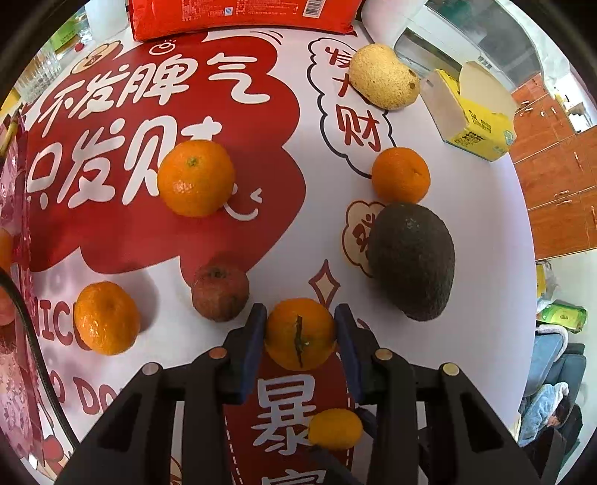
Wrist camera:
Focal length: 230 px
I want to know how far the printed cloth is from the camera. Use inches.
7.8
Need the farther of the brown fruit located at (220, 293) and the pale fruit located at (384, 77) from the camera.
pale fruit
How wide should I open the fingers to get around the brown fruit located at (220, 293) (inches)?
1.1
